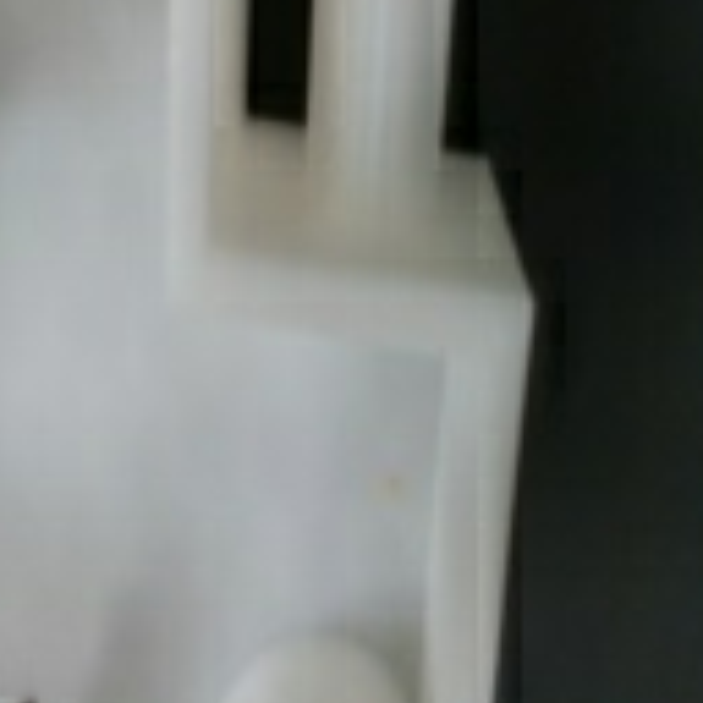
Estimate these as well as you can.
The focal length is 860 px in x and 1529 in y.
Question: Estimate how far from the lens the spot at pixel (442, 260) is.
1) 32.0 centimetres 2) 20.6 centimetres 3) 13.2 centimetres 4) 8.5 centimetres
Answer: 4

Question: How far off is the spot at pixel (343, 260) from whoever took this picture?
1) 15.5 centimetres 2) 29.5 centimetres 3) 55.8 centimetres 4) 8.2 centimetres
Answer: 4

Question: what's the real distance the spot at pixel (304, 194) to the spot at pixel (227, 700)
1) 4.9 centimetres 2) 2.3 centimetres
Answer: 1

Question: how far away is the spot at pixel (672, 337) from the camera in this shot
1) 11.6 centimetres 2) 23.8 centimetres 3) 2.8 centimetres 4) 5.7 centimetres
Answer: 1

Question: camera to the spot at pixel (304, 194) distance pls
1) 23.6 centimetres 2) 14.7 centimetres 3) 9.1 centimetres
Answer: 3

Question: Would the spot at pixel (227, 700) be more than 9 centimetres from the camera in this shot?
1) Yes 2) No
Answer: 1

